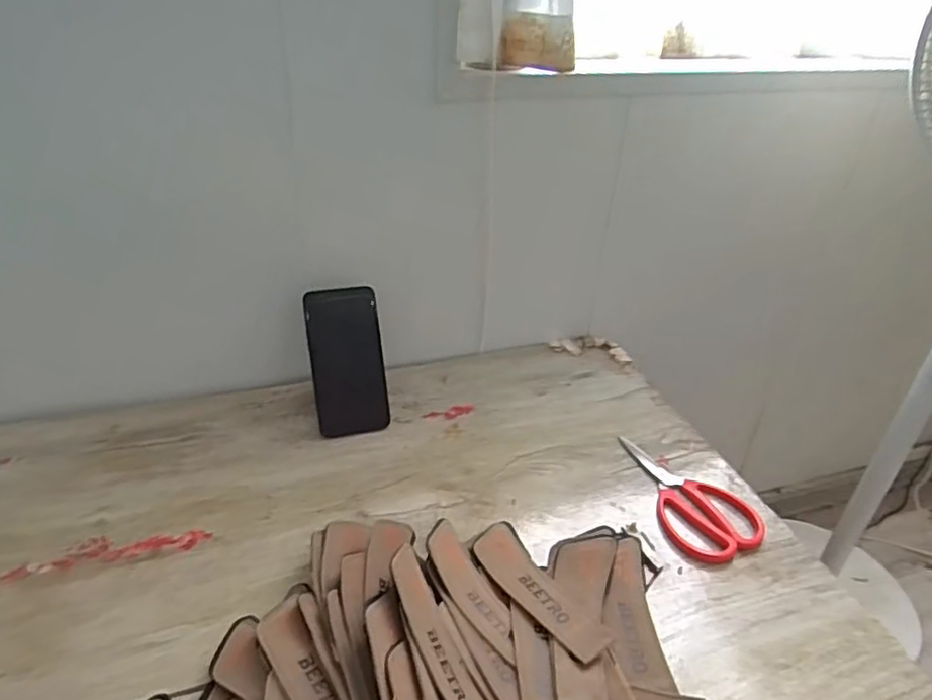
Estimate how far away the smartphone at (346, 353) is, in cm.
74.1
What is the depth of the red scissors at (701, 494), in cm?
68.1
